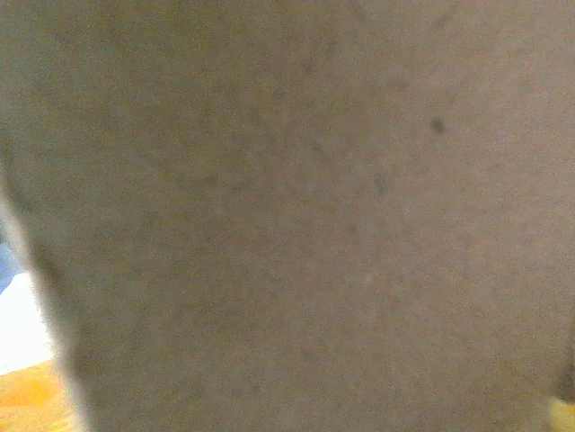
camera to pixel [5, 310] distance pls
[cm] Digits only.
67.2

